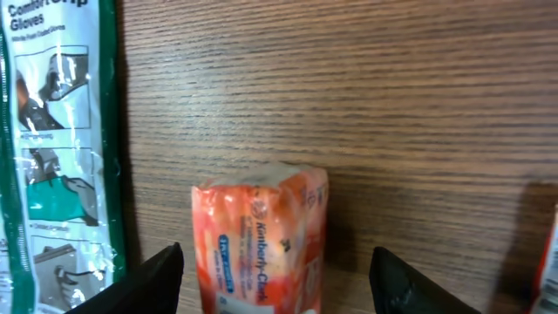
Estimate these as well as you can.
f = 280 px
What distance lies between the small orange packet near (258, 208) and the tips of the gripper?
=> 34 millimetres.
